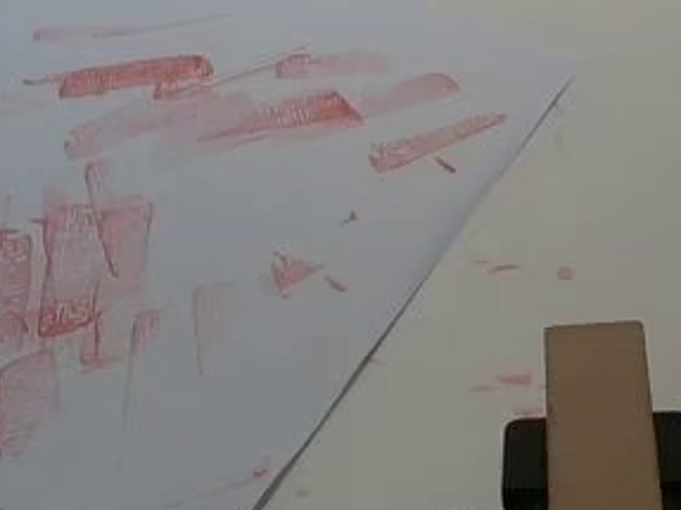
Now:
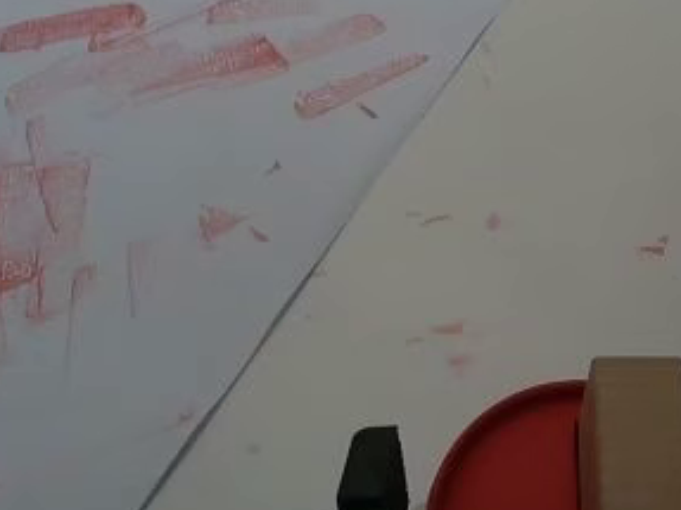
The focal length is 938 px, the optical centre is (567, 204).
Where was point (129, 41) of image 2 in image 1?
[195, 91]
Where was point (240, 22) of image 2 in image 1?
[311, 77]
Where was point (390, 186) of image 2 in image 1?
[471, 239]
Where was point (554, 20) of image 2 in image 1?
[629, 85]
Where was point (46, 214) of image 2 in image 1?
[105, 257]
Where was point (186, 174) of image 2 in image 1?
[256, 221]
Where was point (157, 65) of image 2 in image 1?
[225, 114]
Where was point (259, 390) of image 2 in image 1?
[339, 445]
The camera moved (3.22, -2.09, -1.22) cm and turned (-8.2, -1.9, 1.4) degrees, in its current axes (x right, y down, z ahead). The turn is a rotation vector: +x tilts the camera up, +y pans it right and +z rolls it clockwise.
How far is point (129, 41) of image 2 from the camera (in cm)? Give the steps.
Match in image 1: (195, 91)
Lens distortion: small
With the camera's turn undone = (195, 91) rotated by (8.2, 1.9, -1.4) degrees = (217, -37)
Disparity in x = 217 - 129 = 88 px
Pixels from centre = 217 - 567 = -350 px
Depth = (focal length * move right - pixels from centre * move ahead) / disparity = (938 * 3.22 - (-350) * (-1.22)) / 88 = (3020.36 - 427) / 88 = 2593.36 / 88 = 29.5 cm
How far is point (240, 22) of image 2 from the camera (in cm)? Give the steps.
Match in image 1: (311, 77)
Lens distortion: small
With the camera's turn undone = (311, 77) rotated by (8.2, 1.9, -1.4) degrees = (332, -55)
Disparity in x = 332 - 240 = 92 px
Pixels from centre = 332 - 567 = -235 px
Depth = (focal length * move right - pixels from centre * move ahead) / disparity = (938 * 3.22 - (-235) * (-1.22)) / 92 = (3020.36 - 286.7) / 92 = 2733.66 / 92 = 29.7 cm
